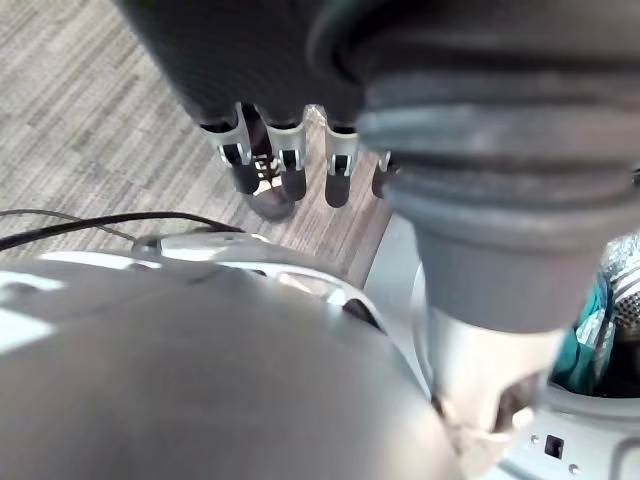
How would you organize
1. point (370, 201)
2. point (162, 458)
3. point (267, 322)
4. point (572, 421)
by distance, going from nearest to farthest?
point (162, 458), point (267, 322), point (572, 421), point (370, 201)

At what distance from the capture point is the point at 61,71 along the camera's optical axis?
499 millimetres

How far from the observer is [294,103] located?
7.6cm

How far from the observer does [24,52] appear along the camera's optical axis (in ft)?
1.577

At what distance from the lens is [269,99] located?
0.246 feet

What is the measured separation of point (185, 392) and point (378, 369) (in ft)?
0.217

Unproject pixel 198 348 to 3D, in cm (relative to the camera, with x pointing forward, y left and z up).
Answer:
(10.1, 4.3, -3.3)

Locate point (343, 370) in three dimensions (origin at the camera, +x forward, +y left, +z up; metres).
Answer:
(0.110, -0.006, -0.044)

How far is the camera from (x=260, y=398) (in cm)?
9.4

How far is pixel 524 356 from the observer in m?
0.070

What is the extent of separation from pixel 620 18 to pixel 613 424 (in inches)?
12.51

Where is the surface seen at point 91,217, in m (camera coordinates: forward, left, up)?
(0.495, 0.384, 0.051)

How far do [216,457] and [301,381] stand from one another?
0.104 feet

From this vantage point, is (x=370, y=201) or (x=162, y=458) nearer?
(x=162, y=458)

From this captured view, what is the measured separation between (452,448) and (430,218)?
0.273 ft

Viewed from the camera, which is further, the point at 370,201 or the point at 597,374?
the point at 370,201

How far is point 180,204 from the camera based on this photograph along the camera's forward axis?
1.797 feet

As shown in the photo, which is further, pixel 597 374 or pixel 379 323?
pixel 597 374

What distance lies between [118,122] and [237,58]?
23.61 inches

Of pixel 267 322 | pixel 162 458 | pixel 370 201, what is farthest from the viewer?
pixel 370 201

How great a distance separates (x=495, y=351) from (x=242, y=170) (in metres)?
0.131

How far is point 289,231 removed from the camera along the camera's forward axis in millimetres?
620

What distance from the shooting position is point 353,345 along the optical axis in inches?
4.76
